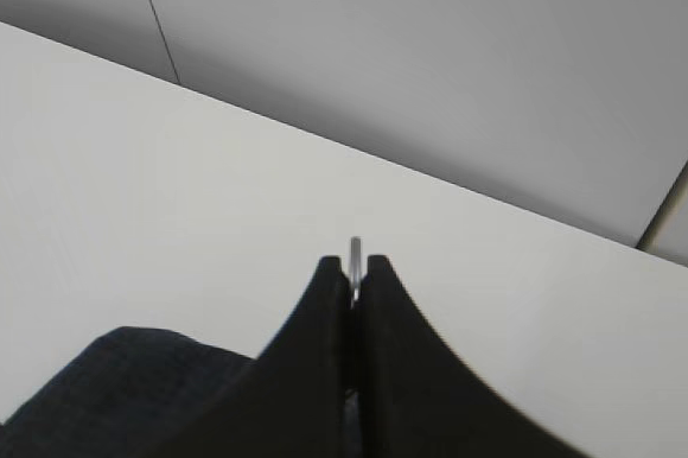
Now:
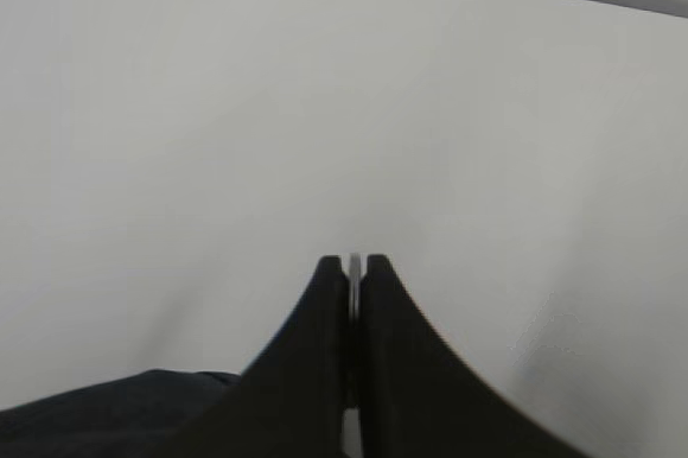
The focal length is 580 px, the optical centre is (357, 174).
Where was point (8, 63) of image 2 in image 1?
[3, 181]
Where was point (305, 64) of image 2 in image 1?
[305, 221]
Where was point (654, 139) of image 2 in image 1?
[598, 321]
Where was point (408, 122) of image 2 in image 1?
hidden
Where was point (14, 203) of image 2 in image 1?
out of view
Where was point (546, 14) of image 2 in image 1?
[508, 210]
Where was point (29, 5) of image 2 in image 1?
[33, 130]
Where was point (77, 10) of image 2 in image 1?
[85, 142]
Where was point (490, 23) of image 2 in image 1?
[465, 209]
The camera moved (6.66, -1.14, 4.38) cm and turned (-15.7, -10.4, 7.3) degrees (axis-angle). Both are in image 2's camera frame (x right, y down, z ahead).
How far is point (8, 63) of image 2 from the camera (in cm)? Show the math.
Match in image 1: (3, 181)
Lens distortion: small
With the camera's turn undone = (3, 181) rotated by (15.7, 10.4, -7.3) degrees = (122, 62)
Parallax in x = 122 - 8 = 114 px
Pixels from centre = 122 - 357 = -235 px
Depth = (focal length · move right - pixels from centre · move ahead) / parallax = (580 · 6.66 - (-235) · 4.38) / 114 = (3862.8 - (-1029.3)) / 114 = 4892.1 / 114 = 42.9 cm
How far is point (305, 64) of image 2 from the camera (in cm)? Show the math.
Match in image 1: (305, 221)
Lens distortion: small
With the camera's turn undone = (305, 221) rotated by (15.7, 10.4, -7.3) degrees = (407, 60)
Parallax in x = 407 - 305 = 102 px
Pixels from centre = 407 - 357 = 50 px
Depth = (focal length · move right - pixels from centre · move ahead) / parallax = (580 · 6.66 - 50 · 4.38) / 102 = (3862.8 - 219) / 102 = 3643.8 / 102 = 35.7 cm
